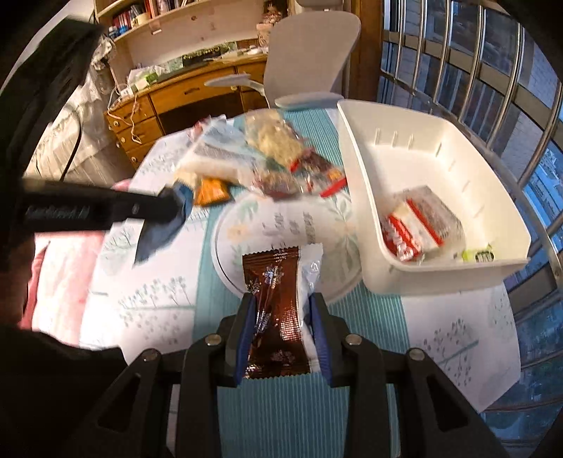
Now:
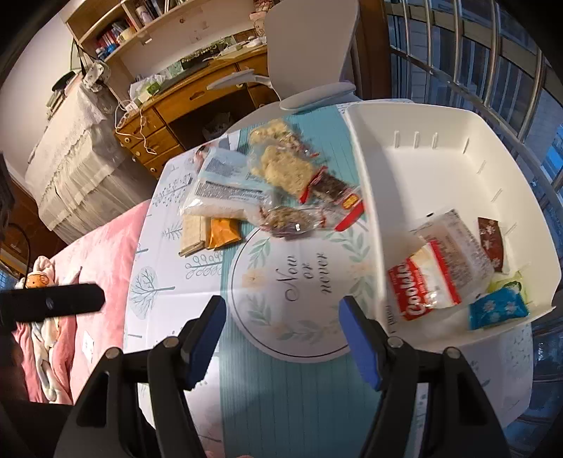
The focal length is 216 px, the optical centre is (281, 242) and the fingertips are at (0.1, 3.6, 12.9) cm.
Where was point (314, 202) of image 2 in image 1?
[302, 173]
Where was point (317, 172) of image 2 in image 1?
[306, 150]
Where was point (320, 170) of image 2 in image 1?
[309, 150]
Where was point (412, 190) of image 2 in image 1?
[390, 174]
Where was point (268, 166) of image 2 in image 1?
[264, 138]
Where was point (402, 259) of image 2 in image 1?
[384, 215]
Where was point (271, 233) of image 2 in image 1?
[262, 190]
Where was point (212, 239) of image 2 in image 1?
[201, 196]
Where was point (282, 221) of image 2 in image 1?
[274, 179]
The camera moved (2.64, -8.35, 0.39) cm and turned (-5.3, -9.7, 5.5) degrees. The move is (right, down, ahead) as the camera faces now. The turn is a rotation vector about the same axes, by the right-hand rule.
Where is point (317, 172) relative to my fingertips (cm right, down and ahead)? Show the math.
Same point in image 1: (306, 150)
Lens distortion: too large to triangulate
Depth ≈ 30.0 cm
Right of the camera ≈ 5.1 cm
Down from the camera ≈ -10.2 cm
From the fingertips = (right, down, depth) − fingertips = (5.1, -10.2, 30.0) − (0.1, 3.6, 12.9) = (5.0, -13.8, 17.1) cm
Between the fingers? no
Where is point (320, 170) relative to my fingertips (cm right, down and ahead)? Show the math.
Same point in image 1: (309, 150)
Lens distortion: too large to triangulate
Depth ≈ 29.9 cm
Right of the camera ≈ 5.7 cm
Down from the camera ≈ -10.5 cm
From the fingertips = (right, down, depth) − fingertips = (5.7, -10.5, 29.9) − (0.1, 3.6, 12.9) = (5.6, -14.1, 17.0) cm
Between the fingers? no
